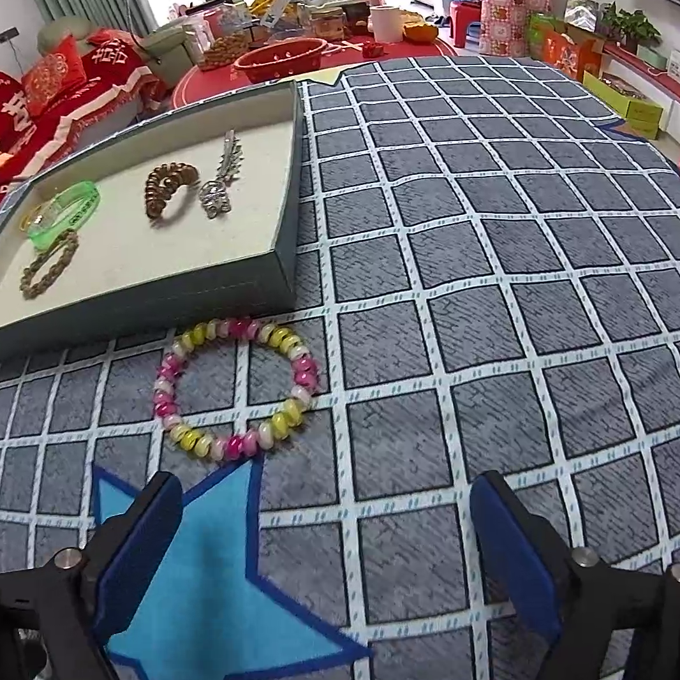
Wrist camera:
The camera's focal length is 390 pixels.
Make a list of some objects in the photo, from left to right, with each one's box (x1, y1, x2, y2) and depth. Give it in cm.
brown beaded bracelet: [20, 229, 79, 300], 24.1 cm
green bracelet: [27, 181, 100, 252], 28.4 cm
brown beaded bracelet: [145, 163, 199, 221], 23.6 cm
colorful beaded bracelet: [153, 318, 318, 462], 14.5 cm
red plastic basket: [233, 37, 328, 84], 62.1 cm

